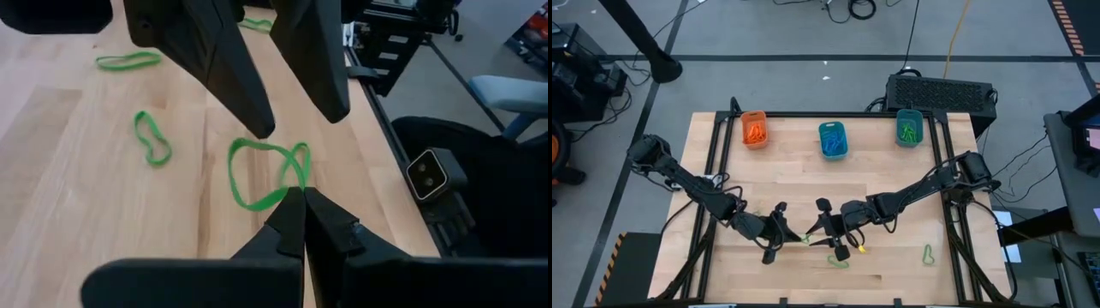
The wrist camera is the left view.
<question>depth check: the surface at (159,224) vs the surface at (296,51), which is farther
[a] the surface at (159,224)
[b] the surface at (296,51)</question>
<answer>[a] the surface at (159,224)</answer>
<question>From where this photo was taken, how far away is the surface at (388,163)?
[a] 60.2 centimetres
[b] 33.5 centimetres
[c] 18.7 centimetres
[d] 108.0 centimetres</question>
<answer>[b] 33.5 centimetres</answer>
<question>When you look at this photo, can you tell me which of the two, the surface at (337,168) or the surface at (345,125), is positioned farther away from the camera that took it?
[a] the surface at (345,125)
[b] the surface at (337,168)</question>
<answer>[a] the surface at (345,125)</answer>
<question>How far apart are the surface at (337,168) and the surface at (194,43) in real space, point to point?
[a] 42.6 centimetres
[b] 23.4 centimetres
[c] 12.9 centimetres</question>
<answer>[b] 23.4 centimetres</answer>
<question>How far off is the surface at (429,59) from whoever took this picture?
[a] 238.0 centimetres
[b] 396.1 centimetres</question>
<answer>[a] 238.0 centimetres</answer>
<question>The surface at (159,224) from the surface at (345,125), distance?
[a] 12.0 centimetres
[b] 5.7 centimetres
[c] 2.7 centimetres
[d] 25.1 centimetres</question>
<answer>[d] 25.1 centimetres</answer>
